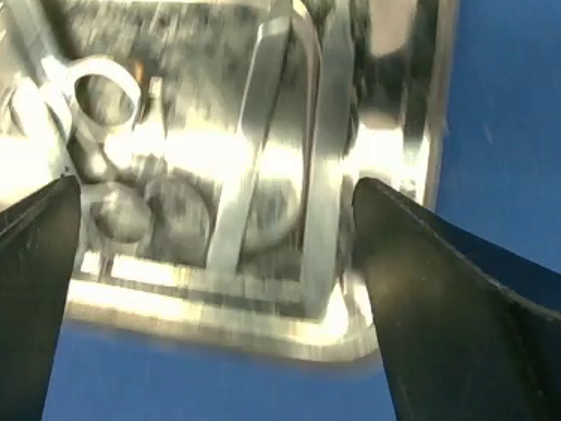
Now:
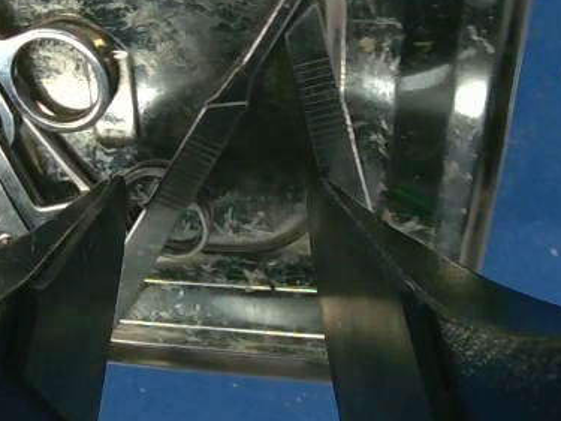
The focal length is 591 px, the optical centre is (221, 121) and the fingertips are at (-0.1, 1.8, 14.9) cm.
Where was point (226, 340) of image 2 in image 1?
[223, 334]
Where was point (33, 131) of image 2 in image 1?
[84, 138]
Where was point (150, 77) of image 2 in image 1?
[176, 104]
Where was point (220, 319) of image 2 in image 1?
[218, 313]
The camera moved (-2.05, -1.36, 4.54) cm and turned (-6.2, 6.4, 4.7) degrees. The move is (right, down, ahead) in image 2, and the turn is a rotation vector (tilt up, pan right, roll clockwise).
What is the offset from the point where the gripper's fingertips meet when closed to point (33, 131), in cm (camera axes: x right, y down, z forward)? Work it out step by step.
In image 1: (84, 138)
Lens distortion: small
Corrected for the turn = (84, 138) rotated by (6.2, -6.4, -4.7) degrees = (11, 88)
Disparity in y = 88 − 131 = -43 px
Pixels from centre = 88 − 121 = -33 px
Depth = (focal length × move down − pixels from centre × move ahead) / disparity = (591 × (-1.36) − (-33) × 4.54) / (-43) = (-803.76 − (-149.82)) / (-43) = -653.94 / (-43) = 15.2 cm
Right of the camera = (x − centre x) × depth / focal length = (33 − 221) × 15.2 / 591 = -4.8 cm
Down from the camera = (y − centre y) × depth / focal length = (131 − 121) × 15.2 / 591 = 0.3 cm
Offset = (right, down, depth) − fingertips = (-4.8, 0.3, 15.2) − (-0.1, 1.8, 14.9) = (-4.7, -1.5, 0.3) cm
Would closing now pinch that exact spot? maybe
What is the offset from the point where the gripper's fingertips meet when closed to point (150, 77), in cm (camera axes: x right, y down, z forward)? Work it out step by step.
In image 1: (176, 104)
Lens distortion: small
Corrected for the turn = (176, 104) rotated by (6.2, -6.4, -4.7) degrees = (104, 45)
Disparity in x = 104 − 150 = -46 px
Pixels from centre = 104 − 221 = -117 px
Depth = (focal length × move right − pixels from centre × move ahead) / disparity = (591 × (-2.05) − (-117) × 4.54) / (-46) = (-1211.55 − (-531.18)) / (-46) = -680.37 / (-46) = 14.8 cm
Right of the camera = (x − centre x) × depth / focal length = (150 − 221) × 14.8 / 591 = -1.8 cm
Down from the camera = (y − centre y) × depth / focal length = (77 − 121) × 14.8 / 591 = -1.1 cm
Offset = (right, down, depth) − fingertips = (-1.8, -1.1, 14.8) − (-0.1, 1.8, 14.9) = (-1.7, -2.9, -0.1) cm
Would closing now pinch that exact spot? no
